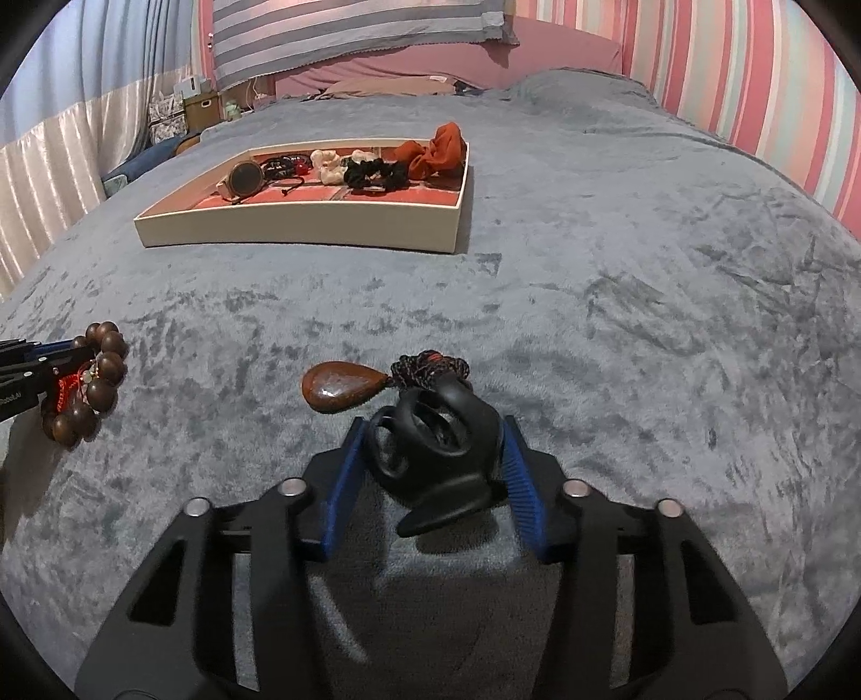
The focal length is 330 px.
Prompt: Which is further off, the cream tray or the brown bead located at (333, 387)?
Response: the cream tray

Prompt: What's the spatial distance between the brown bead located at (333, 387) and the cream tray located at (420, 217) in m?
Response: 0.126 metres

Prompt: the depth at the orange scrunchie in m?
Response: 0.297 metres

Prompt: Length of the brown bead located at (333, 387) in m?
Response: 0.038 metres

